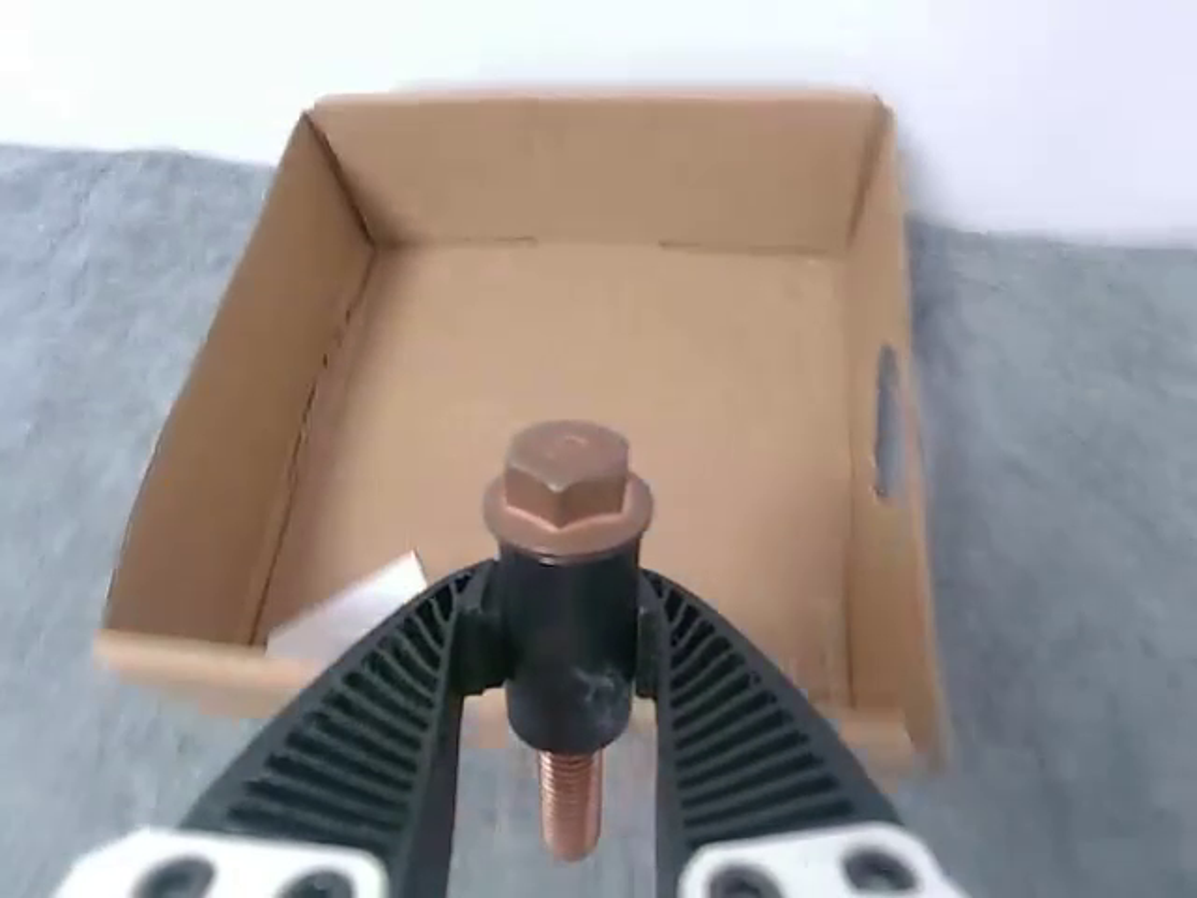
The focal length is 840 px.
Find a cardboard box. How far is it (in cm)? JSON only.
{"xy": [670, 270], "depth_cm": 32.5}
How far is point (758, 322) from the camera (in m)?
0.311
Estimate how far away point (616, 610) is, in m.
0.115
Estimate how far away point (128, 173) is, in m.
0.387
